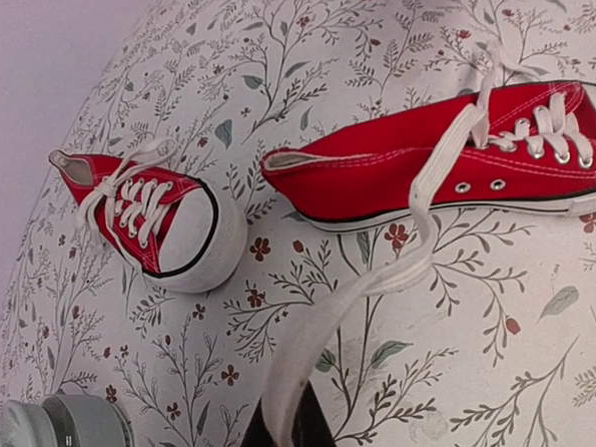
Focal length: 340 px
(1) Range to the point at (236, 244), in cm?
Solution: The camera is 21.5 centimeters from the point at (236, 244).
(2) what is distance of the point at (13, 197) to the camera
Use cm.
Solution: The depth is 39.4 centimeters.
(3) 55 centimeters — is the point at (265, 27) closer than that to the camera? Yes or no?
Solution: yes
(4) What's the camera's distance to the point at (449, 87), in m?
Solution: Close to 0.228 meters.
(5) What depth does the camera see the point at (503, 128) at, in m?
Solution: I'd estimate 0.164 meters.
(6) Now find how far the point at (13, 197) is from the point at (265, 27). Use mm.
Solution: approx 440 millimeters
